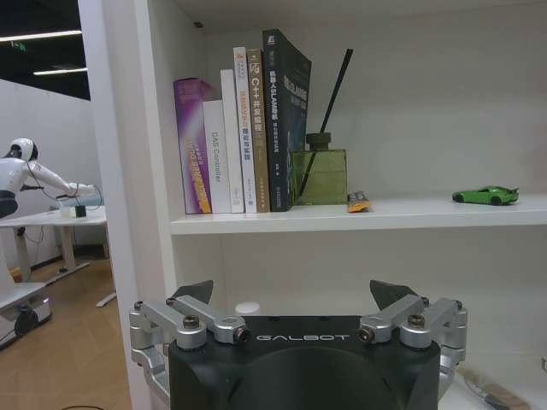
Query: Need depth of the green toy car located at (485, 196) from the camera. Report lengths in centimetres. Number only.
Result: 46.3
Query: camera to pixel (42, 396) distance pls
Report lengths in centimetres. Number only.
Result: 174.0
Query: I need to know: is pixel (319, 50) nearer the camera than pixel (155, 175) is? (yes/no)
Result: no
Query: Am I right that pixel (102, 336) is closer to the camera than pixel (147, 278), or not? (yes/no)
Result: no
